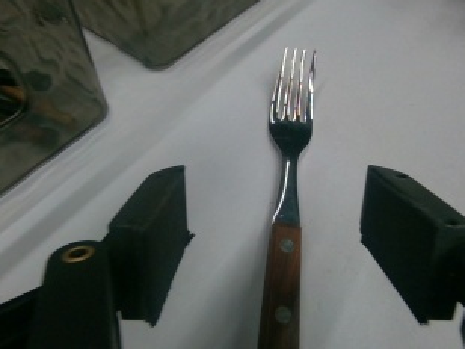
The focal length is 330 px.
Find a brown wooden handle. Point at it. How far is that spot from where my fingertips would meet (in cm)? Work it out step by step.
Where the fingertips would meet: pixel (274, 189), depth ≈ 11.4 cm
Brown wooden handle: pixel (280, 299), depth ≈ 12.5 cm
Ahead = object depth - fingertip depth = 12.5 - 11.4 = 1.1 cm
Right of the fingertips ≈ 0.3 cm
Down from the fingertips ≈ 4.3 cm
Straight-line distance = √(ahead² + right² + down²) = √(1.1² + 0.3² + 4.3²) = 4.4 cm
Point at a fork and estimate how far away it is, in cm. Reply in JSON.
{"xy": [292, 101], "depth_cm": 19.3}
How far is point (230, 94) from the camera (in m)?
0.19
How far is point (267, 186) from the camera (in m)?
0.16
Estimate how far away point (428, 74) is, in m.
0.22
